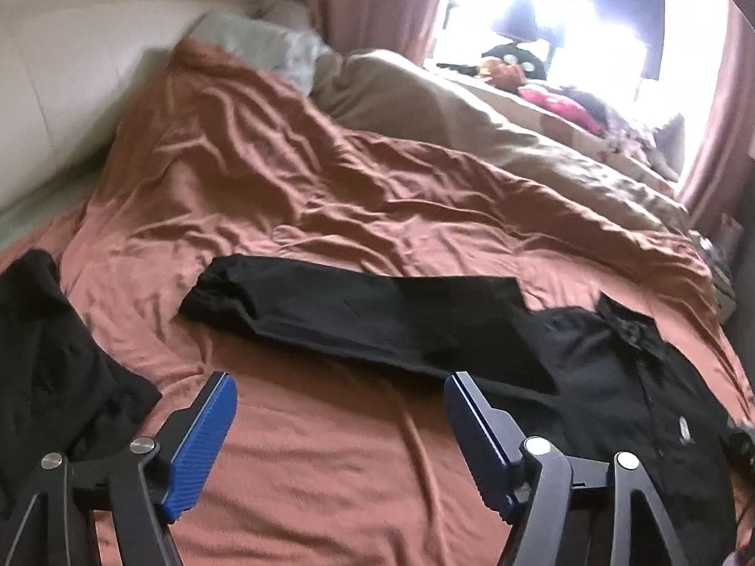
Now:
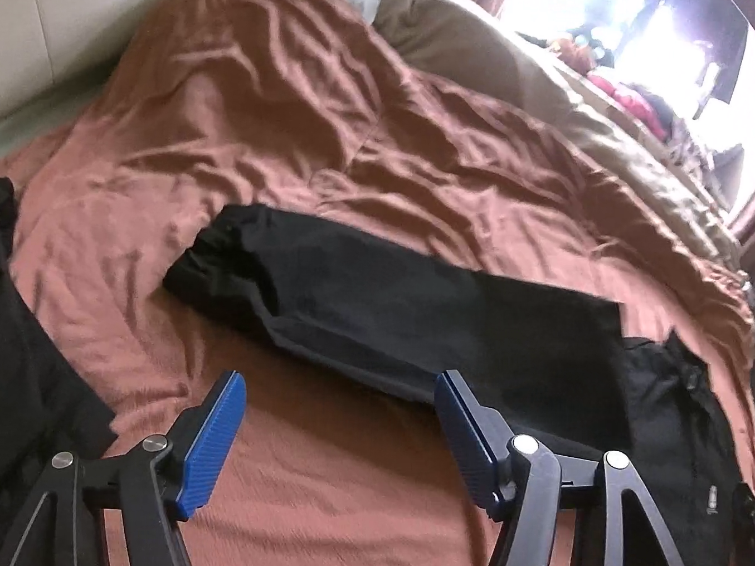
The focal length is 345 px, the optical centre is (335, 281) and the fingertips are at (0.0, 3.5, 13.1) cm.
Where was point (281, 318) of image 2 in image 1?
[259, 320]
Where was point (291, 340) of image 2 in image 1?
[267, 331]
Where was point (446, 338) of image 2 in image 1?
[374, 323]
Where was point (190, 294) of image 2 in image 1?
[199, 314]
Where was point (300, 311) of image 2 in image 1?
[271, 315]
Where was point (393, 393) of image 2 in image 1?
[339, 355]
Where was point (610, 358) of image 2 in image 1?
[510, 318]
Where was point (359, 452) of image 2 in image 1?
[319, 396]
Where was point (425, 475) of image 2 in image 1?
[371, 410]
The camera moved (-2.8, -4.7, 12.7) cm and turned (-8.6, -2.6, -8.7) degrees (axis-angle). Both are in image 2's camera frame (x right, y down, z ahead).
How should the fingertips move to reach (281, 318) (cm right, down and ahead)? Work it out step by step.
In image 1: (259, 320)
Lens distortion: small
Corrected for the turn = (259, 320) rotated by (8.6, 2.6, 8.7) degrees = (274, 258)
Disparity in y = 258 - 318 = -60 px
Pixels from centre = 258 - 281 = -23 px
Depth = (focal length * move down - pixels from centre * move ahead) / disparity = (345 * (-4.7) - (-23) * 12.7) / (-60) = (-1621.5 - (-292.1)) / (-60) = -1329.4 / (-60) = 22.2 cm
Right of the camera = (x - centre x) * depth / focal length = (281 - 335) * 22.2 / 345 = -3.5 cm
Down from the camera = (y - centre y) * depth / focal length = (318 - 281) * 22.2 / 345 = 2.4 cm
From the fingertips = (right, down, depth) - fingertips = (-3.5, 2.4, 22.2) - (0.0, 3.5, 13.1) = (-3.5, -1.1, 9.1) cm
If I closed now, would that point be between the fingertips? no
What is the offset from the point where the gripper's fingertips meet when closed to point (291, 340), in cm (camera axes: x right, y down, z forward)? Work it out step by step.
In image 1: (267, 331)
Lens distortion: small
Corrected for the turn = (267, 331) rotated by (8.6, 2.6, 8.7) degrees = (281, 269)
Disparity in y = 269 - 340 = -71 px
Pixels from centre = 269 - 281 = -12 px
Depth = (focal length * move down - pixels from centre * move ahead) / disparity = (345 * (-4.7) - (-12) * 12.7) / (-71) = (-1621.5 - (-152.4)) / (-71) = -1469.1 / (-71) = 20.7 cm
Right of the camera = (x - centre x) * depth / focal length = (291 - 335) * 20.7 / 345 = -2.6 cm
Down from the camera = (y - centre y) * depth / focal length = (340 - 281) * 20.7 / 345 = 3.5 cm
From the fingertips = (right, down, depth) - fingertips = (-2.6, 3.5, 20.7) - (0.0, 3.5, 13.1) = (-2.6, 0.0, 7.6) cm
If I closed now, would that point be between the fingertips? no
